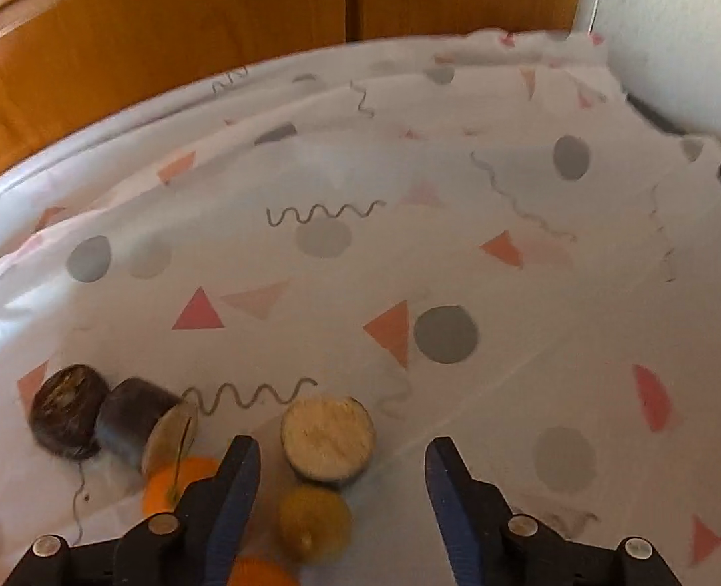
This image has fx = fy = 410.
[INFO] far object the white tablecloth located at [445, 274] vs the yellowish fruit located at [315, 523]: The white tablecloth.
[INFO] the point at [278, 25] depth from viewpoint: 30.7 cm.
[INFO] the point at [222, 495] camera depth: 7.6 cm.
